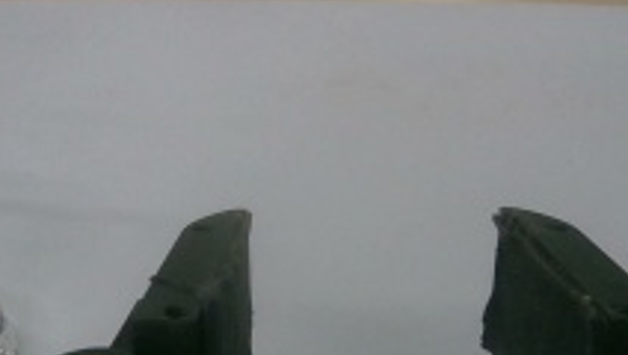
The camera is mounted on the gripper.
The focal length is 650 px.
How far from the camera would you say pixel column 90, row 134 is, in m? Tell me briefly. The estimated depth of pixel column 90, row 134 from the camera is 0.308 meters.
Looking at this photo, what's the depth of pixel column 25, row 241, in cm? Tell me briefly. Looking through the camera, pixel column 25, row 241 is about 25.5 centimeters away.
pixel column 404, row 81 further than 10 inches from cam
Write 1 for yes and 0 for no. 1
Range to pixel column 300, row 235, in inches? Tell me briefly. Looking through the camera, pixel column 300, row 235 is about 9.6 inches away.
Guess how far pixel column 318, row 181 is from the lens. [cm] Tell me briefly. Relative to the camera, pixel column 318, row 181 sits at a depth of 26.5 centimeters.
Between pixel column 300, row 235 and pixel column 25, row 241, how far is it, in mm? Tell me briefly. The 3D distance between pixel column 25, row 241 and pixel column 300, row 235 comes to 111 millimeters.
